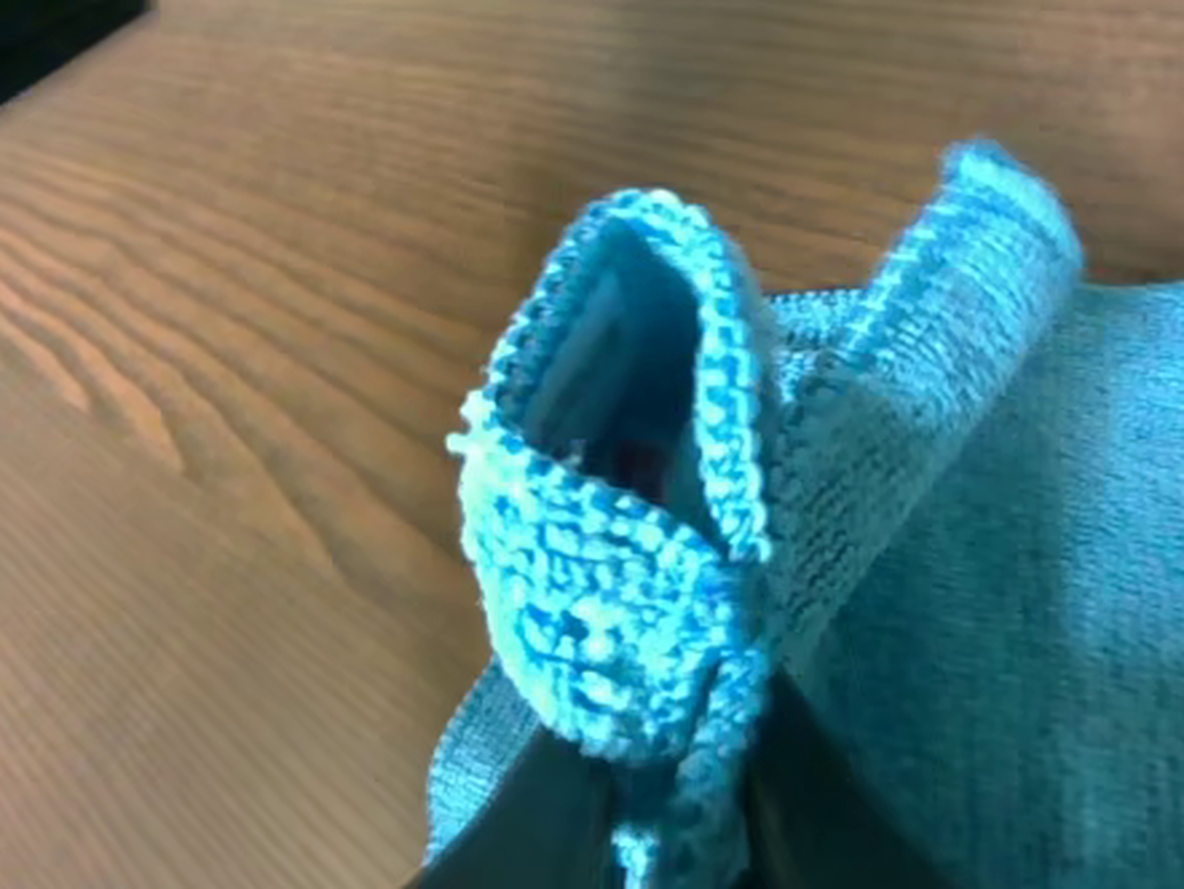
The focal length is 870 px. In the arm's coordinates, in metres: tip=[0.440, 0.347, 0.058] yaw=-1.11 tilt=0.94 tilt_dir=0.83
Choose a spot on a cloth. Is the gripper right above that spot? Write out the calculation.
Cloth: pixel (1107, 526)
Going straight down, the gripper lands at: (836, 749)
Offset right in the image ≈ 0.049 m
Offset up in the image ≈ 0.031 m
Image right, in the arm's axes = (cos(yaw), sin(yaw)) = (cos(-1.11), sin(-1.11)) = (0.445, -0.896)
Image up, in the arm's axes = (-sin(yaw), cos(yaw)) = (0.896, 0.445)
Move = offset right × image right + offset up × image up = 0.049 × (0.445, -0.896) + 0.031 × (0.896, 0.445) = (0.050, -0.030) m
Target = tip + move = (0.440, 0.347) + (0.050, -0.030) = (0.490, 0.317) m
Length of the move = √(0.050² + (-0.030)²) = 0.058 m
Lined up (within 0.02 m)? 0.058 ≥ 0.02, so no
